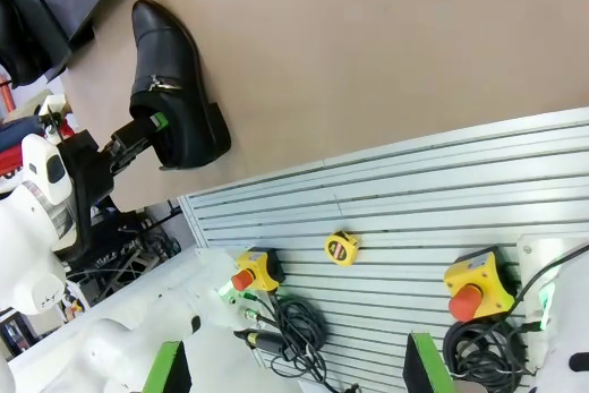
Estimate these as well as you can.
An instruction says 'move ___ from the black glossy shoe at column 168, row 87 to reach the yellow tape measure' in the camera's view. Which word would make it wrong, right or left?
left
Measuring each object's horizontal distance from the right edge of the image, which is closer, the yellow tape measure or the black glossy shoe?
the yellow tape measure
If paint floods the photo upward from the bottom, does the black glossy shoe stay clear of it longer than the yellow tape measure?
yes
